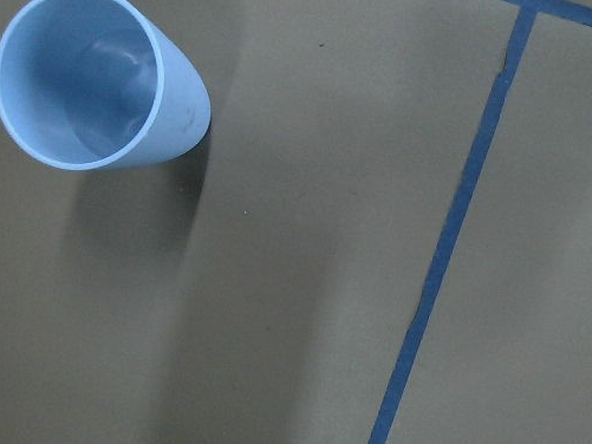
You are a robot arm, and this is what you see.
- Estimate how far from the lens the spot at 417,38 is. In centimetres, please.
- Roughly 31.8cm.
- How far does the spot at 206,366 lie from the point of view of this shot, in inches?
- 13.8in, roughly.
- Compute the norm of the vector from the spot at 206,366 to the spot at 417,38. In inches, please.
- 9.4in
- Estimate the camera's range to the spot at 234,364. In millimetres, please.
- The depth is 348mm.
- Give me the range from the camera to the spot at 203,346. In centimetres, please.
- 35.0cm from the camera.
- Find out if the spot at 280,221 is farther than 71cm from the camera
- No.
